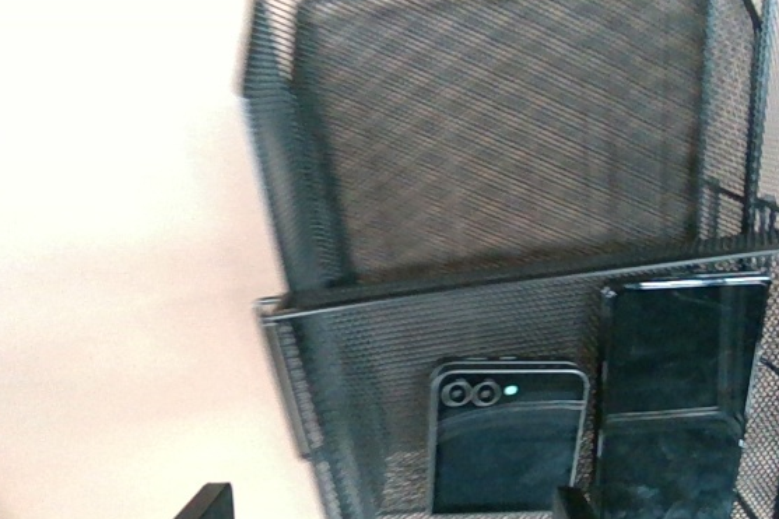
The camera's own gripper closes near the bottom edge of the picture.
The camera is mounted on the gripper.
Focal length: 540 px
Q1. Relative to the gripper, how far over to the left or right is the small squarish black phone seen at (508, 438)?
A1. Should be 4.7 centimeters right.

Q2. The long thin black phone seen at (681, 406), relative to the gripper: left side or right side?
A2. My answer: right.

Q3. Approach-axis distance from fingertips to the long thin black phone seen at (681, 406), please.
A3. Approximately 9.4 centimeters.

